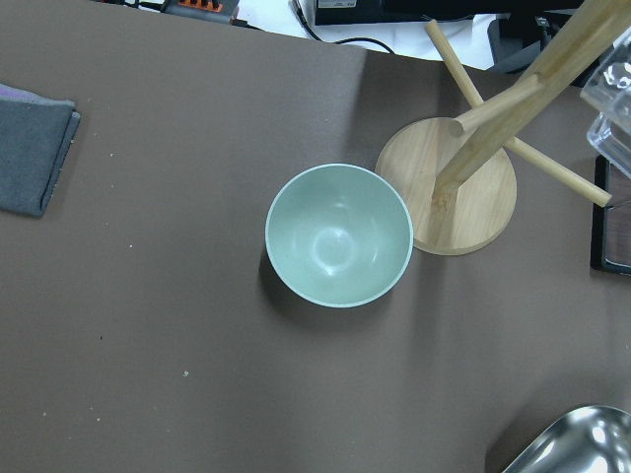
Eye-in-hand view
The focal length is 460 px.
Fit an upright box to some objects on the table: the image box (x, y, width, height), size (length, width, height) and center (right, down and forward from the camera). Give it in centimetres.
- light green bowl: [265, 164, 148, 143], [13.1, 12.9, 5.2], [2.1, 0.2, 44.2] cm

